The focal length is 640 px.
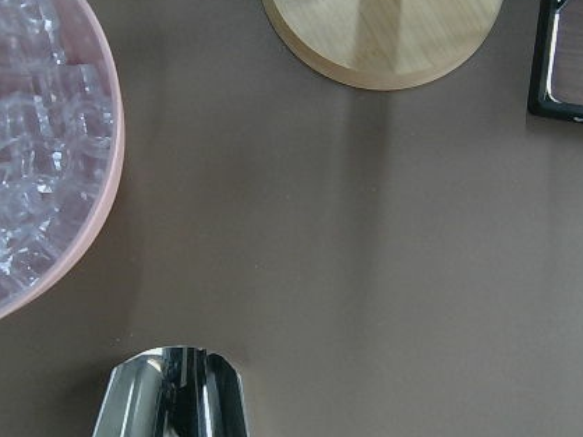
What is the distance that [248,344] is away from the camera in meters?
0.366

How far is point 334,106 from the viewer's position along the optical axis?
38.7cm

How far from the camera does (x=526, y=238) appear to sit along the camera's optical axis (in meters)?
0.374

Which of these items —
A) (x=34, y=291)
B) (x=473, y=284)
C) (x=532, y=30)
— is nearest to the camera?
(x=34, y=291)

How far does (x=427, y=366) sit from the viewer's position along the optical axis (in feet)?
1.190

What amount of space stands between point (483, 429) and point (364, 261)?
11.7cm

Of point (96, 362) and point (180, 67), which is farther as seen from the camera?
point (180, 67)

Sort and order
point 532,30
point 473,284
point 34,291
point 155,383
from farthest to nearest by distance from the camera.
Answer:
point 532,30 → point 473,284 → point 155,383 → point 34,291

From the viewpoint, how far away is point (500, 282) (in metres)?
0.370

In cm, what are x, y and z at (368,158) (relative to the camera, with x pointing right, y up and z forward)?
(4.6, 3.5, 38.2)

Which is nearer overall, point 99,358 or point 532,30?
point 99,358

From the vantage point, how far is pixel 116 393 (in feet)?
1.108

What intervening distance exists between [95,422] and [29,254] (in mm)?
110

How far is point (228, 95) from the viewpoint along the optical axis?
0.388 m

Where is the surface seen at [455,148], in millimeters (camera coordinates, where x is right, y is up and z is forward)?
(97, 41, 382)

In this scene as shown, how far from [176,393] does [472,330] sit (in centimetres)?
17.0

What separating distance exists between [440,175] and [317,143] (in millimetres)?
75

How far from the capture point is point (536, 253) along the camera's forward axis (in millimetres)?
372

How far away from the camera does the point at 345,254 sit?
373mm

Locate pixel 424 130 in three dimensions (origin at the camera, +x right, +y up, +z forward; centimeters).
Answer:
(7.9, 5.2, 38.4)

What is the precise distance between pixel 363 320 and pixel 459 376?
64 millimetres

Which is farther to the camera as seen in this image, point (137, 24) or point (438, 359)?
point (137, 24)
